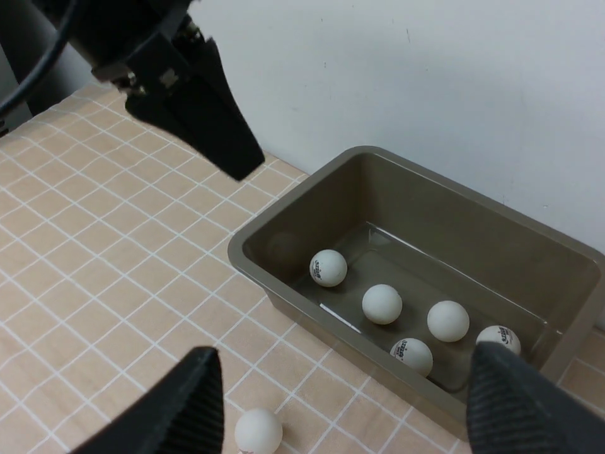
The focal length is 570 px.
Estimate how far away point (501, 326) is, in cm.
54.0
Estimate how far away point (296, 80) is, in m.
0.674
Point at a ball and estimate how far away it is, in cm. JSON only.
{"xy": [449, 319], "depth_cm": 54.2}
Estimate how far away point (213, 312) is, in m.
0.597
